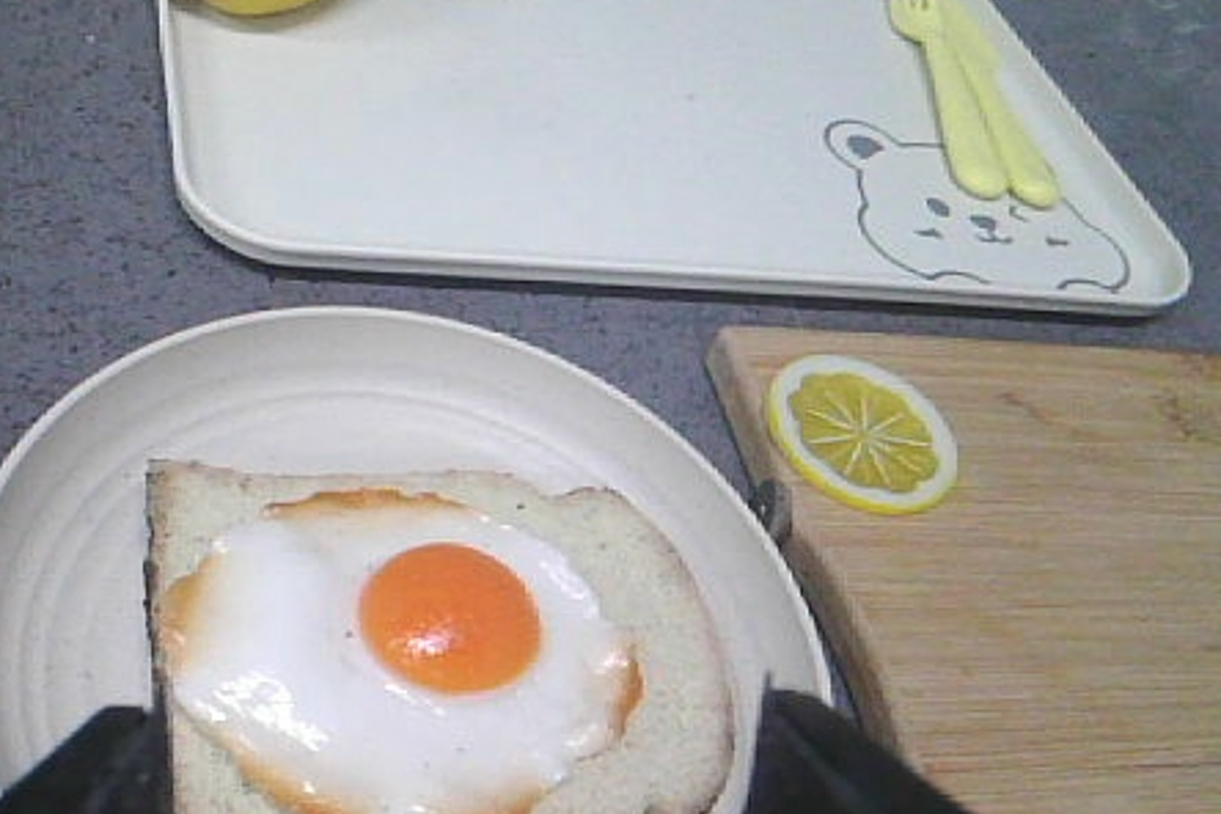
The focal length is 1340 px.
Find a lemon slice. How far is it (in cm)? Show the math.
Pixel: (851, 422)
Edges: (776, 376), (947, 491)
Span in pixels = sqrt((947 - 776)^2 + (491 - 376)^2) = 206 px
Actual span: about 5.8 cm
Depth = focal length * actual span / span in pixels = 1340 * 5.8 / 206 = 37.7 cm
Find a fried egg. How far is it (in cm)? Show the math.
Pixel: (405, 666)
Edges: (262, 518), (535, 801)
Span in pixels = sqrt((535 - 262)^2 + (801 - 518)^2) = 393 px
Actual span: about 8.8 cm
Depth = focal length * actual span / span in pixels = 1340 * 8.8 / 393 = 30.0 cm
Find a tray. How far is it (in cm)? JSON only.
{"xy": [611, 78], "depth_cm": 51.9}
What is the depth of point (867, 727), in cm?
34.1
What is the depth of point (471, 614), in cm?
30.3
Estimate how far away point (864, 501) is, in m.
0.375
